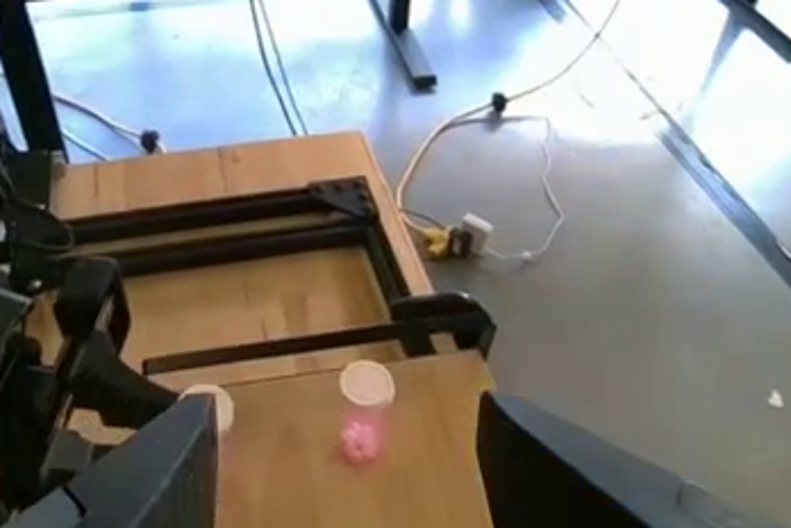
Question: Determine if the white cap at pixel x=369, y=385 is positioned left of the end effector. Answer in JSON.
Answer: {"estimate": false}

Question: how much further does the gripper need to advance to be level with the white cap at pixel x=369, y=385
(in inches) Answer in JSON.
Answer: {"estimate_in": 8.8}

